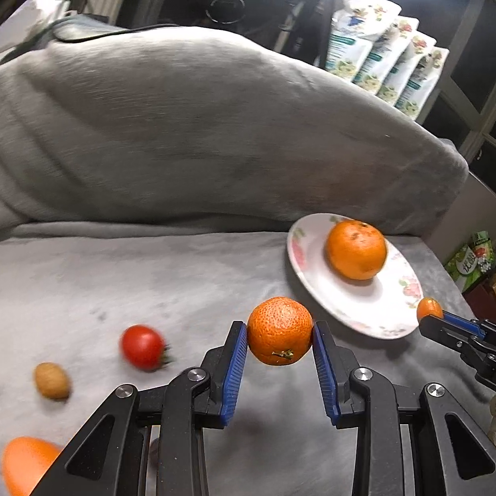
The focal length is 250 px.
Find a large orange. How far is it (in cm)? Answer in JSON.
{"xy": [279, 324], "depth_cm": 12.0}
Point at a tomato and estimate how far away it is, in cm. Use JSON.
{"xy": [141, 342], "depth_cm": 13.7}
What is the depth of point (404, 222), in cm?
38.6
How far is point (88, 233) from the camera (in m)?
0.197
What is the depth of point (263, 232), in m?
0.289
